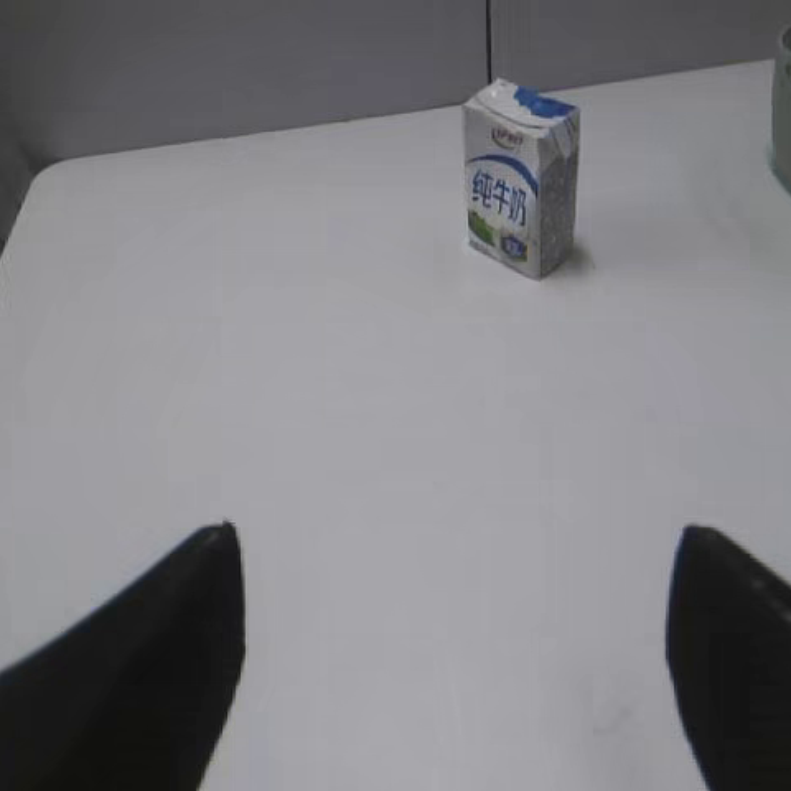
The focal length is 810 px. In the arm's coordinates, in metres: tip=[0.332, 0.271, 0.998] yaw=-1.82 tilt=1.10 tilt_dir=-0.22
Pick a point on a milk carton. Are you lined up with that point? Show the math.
Milk carton: pixel (519, 180)
Spot straight below the gripper: below the picture
Error right in the picture ≈ 0.039 m
Error up in the picture ≈ 0.347 m
Picture right, in the arm's axes = (cos(yaw), sin(yaw)) = (cos(-1.82), sin(-1.82)) = (-0.247, -0.969)
Picture up, in the arm's axes = (-sin(yaw), cos(yaw)) = (0.969, -0.247)
Move = error right * picture right + error up * picture up = 0.039 * (-0.247, -0.969) + 0.347 * (0.969, -0.247) = (0.327, -0.123) m
Target = tip + move = (0.332, 0.271) + (0.327, -0.123) = (0.659, 0.148) m
Distance to move = sqrt(0.327^2 + (-0.123)^2) = 0.349 m
Lined up (within 0.02 m)? 0.349 >= 0.02, so no
